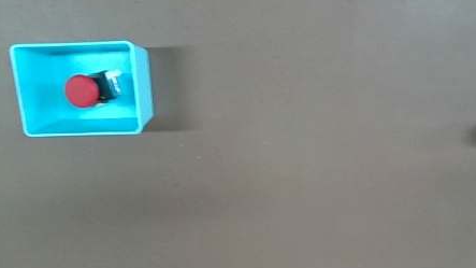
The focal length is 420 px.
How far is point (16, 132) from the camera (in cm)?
57.1
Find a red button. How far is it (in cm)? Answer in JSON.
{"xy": [82, 92], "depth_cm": 47.9}
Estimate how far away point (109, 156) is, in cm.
57.6
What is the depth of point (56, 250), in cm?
61.1
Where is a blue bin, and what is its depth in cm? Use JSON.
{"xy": [41, 66], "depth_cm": 51.8}
